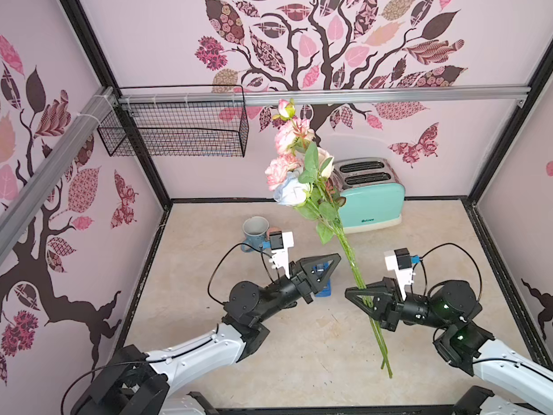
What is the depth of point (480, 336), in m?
0.587
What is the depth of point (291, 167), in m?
0.580
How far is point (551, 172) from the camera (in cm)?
89.4
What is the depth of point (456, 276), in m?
1.025
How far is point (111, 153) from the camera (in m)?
0.871
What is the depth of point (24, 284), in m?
0.650
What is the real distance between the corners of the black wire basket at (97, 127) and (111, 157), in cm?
7.9
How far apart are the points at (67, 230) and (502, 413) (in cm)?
100.5
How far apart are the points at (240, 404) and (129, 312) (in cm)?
46.6
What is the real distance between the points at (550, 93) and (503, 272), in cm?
55.7
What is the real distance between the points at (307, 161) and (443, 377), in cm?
67.3
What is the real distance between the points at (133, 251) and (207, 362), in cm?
67.9
